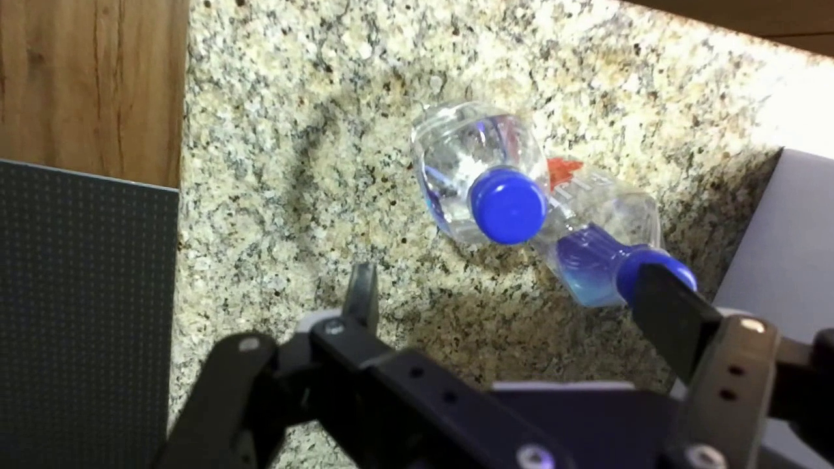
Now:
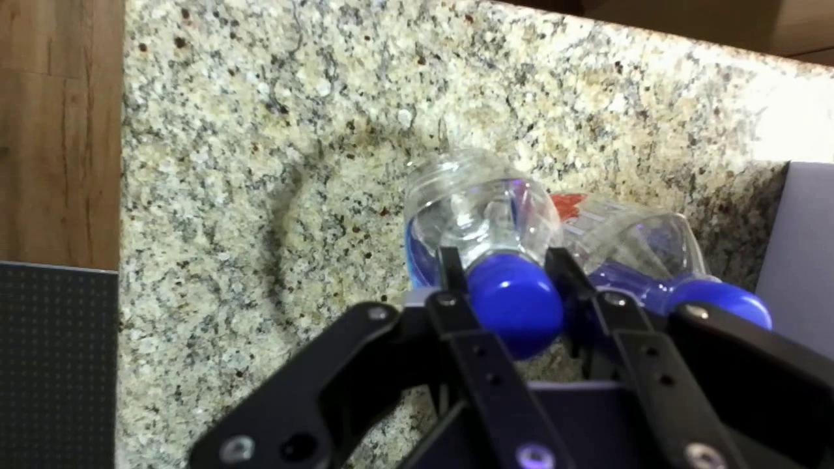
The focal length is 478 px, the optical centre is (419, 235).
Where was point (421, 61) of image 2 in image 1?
[455, 32]
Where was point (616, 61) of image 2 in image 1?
[635, 43]
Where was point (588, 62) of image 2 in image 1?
[608, 42]
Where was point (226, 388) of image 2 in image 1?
[265, 304]
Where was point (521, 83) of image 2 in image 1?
[545, 58]
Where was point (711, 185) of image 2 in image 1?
[707, 164]
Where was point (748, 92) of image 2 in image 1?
[755, 80]
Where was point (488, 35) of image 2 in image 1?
[519, 11]
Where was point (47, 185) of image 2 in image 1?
[81, 96]
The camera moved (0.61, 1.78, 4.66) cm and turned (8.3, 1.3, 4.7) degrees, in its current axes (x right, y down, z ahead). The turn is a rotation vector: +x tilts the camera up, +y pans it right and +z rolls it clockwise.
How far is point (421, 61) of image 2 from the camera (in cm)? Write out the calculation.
Match in image 1: (455, 32)
Lens distortion: small
Without the rotation = (455, 32) rotated by (-8.3, -1.3, -4.7) degrees = (429, 108)
Parallax in y = 108 - 61 = 47 px
Pixels from centre = 108 - 235 = -127 px
Depth = (focal length × move down - pixels from centre × move ahead) / parallax = (478 × 1.78 - (-127) × 4.66) / 47 = (850.84 - (-591.82)) / 47 = 1442.66 / 47 = 30.7 cm
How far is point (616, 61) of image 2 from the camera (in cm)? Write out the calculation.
Match in image 1: (635, 43)
Lens distortion: small
Without the rotation = (635, 43) rotated by (-8.3, -1.3, -4.7) degrees = (599, 105)
Parallax in y = 105 - 61 = 44 px
Pixels from centre = 105 - 235 = -130 px
Depth = (focal length × move down - pixels from centre × move ahead) / parallax = (478 × 1.78 - (-130) × 4.66) / 44 = (850.84 - (-605.8)) / 44 = 1456.64 / 44 = 33.1 cm
